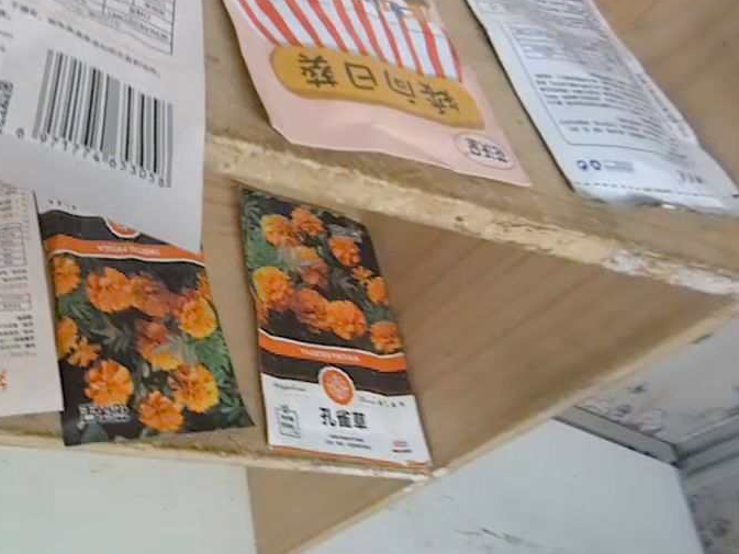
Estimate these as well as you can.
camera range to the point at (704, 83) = 387 millimetres
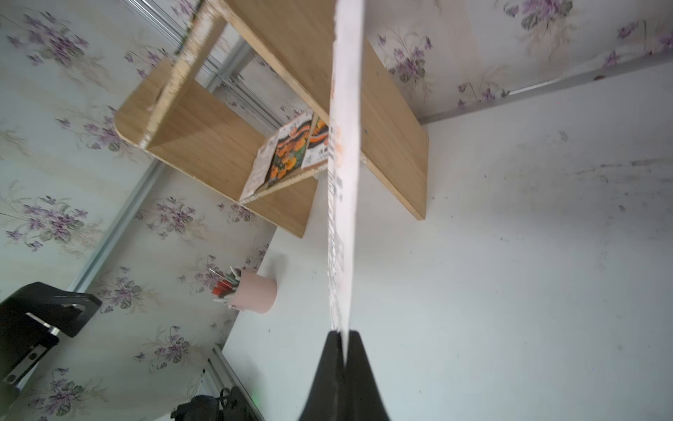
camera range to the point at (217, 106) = 584 millimetres
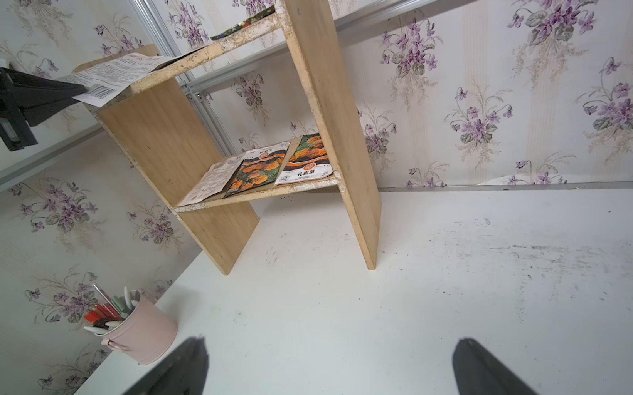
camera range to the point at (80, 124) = 630 millimetres
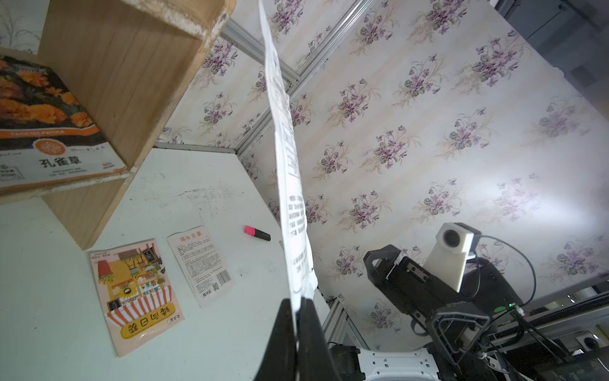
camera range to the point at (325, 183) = 866 millimetres
